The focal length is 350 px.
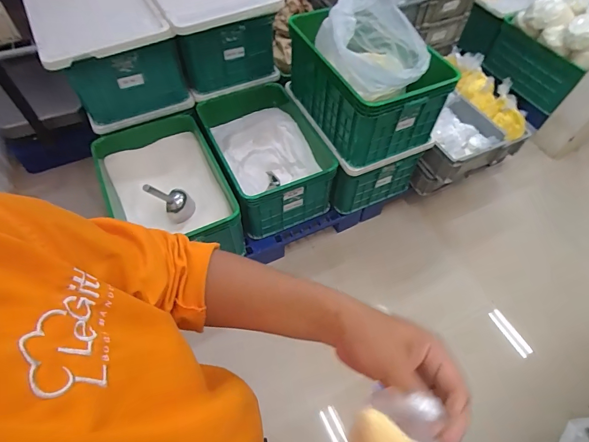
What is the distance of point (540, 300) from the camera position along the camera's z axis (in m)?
1.604

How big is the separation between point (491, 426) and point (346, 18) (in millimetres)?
1582

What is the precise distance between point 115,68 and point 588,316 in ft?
7.618

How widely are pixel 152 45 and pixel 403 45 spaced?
36.85 inches

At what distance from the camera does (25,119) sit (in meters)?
1.686

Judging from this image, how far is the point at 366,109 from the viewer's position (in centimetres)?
115.3

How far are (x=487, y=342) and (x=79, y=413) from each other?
1676 millimetres

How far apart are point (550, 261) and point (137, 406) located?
6.665 feet

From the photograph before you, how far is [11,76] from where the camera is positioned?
4.994 feet

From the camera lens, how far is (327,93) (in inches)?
53.55

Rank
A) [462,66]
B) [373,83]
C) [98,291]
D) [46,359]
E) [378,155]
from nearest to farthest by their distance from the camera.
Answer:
[46,359] < [98,291] < [373,83] < [378,155] < [462,66]

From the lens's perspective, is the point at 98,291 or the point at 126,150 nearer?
the point at 98,291

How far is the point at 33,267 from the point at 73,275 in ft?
0.088

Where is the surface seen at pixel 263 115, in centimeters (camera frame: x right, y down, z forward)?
(-15.4, -52.4, 172.6)

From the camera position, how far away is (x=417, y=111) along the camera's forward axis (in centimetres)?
128.6

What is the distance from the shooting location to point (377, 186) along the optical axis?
5.270 ft

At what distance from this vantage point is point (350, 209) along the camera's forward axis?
164.1 cm

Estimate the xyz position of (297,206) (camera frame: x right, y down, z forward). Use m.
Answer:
(0.014, -0.061, 1.488)

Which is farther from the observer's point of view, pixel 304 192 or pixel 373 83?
pixel 304 192

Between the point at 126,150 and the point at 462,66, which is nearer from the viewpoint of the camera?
the point at 126,150

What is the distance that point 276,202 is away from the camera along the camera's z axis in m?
1.371

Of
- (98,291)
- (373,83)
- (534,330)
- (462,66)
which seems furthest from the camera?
(462,66)

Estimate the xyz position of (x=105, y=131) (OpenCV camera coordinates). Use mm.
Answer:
(-813, -386, 1525)
